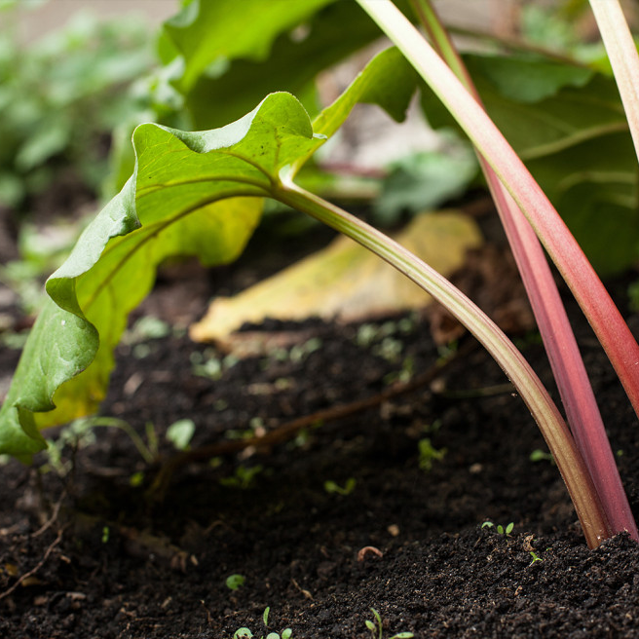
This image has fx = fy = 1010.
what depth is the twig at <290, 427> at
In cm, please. Around 75 cm.
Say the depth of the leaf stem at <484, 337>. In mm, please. 518 mm or so.
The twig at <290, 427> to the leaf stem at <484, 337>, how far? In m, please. I get 0.28 m.
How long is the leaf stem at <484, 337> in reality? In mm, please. 243 mm, roughly.
